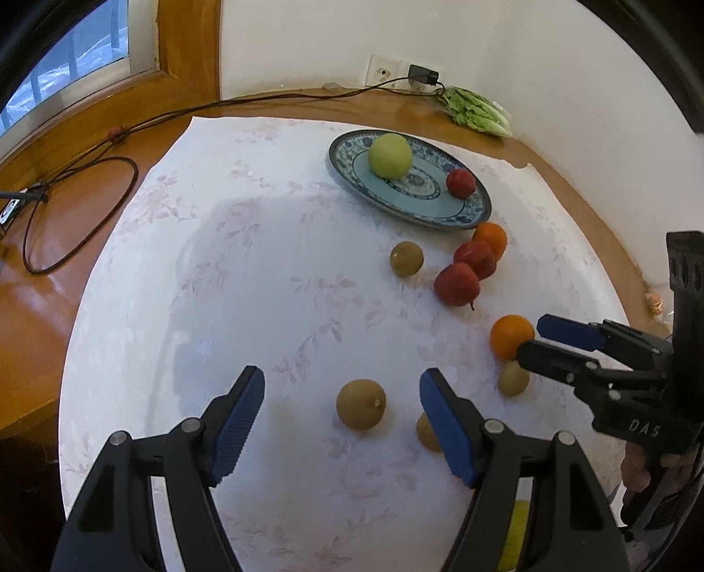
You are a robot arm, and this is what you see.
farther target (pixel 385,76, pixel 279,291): pixel 385,76
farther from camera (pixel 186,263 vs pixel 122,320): pixel 186,263
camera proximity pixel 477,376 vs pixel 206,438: pixel 206,438
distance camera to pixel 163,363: 12 cm
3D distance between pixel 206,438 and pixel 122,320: 12 cm
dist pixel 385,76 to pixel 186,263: 62 cm
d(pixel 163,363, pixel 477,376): 19 cm
